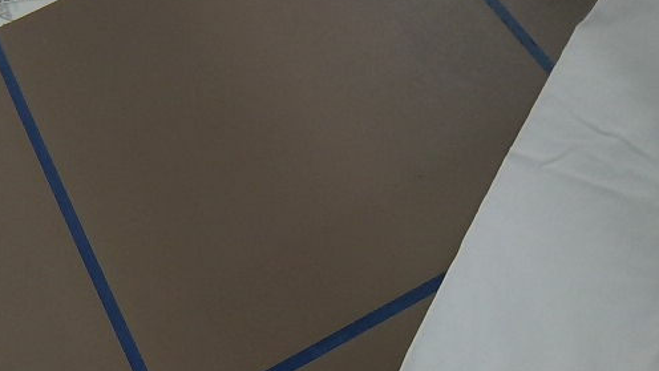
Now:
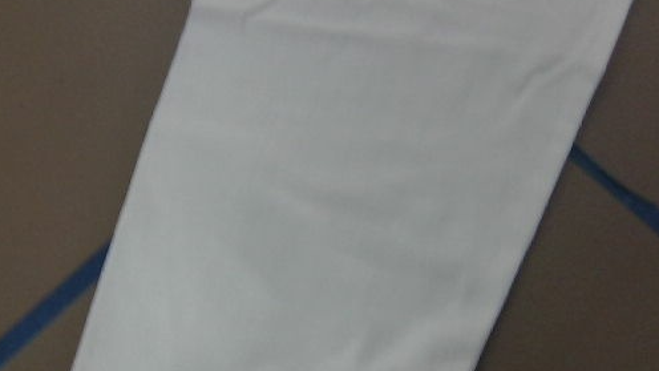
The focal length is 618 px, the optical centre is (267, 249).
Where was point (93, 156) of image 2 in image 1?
[437, 228]
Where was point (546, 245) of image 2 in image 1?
out of view
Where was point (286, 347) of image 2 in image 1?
[539, 366]
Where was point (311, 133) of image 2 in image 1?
[572, 245]
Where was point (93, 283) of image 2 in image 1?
[429, 302]
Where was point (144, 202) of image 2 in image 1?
[465, 263]
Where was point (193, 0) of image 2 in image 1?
[510, 148]
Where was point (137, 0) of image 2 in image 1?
[474, 138]
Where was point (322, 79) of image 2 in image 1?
[584, 213]
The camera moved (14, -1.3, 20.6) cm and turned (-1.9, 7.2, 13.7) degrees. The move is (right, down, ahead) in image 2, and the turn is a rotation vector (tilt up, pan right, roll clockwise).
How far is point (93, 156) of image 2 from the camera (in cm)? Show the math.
Same point in image 1: (437, 228)
Lens distortion: small
With the camera's turn undone = (437, 228) rotated by (1.9, -7.2, -13.7) degrees = (345, 179)
Parallax in x = 345 − 93 = 252 px
Pixels from centre = 345 − 267 = 78 px
Depth = (focal length × move right − pixels from centre × move ahead) / parallax = (618 × 14 − 78 × 20.6) / 252 = (8652 − 1606.8) / 252 = 7045.2 / 252 = 28.0 cm
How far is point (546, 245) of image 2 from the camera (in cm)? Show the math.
Same point in image 1: out of view, so can't triangulate
Estimated depth ≈ 25.7 cm
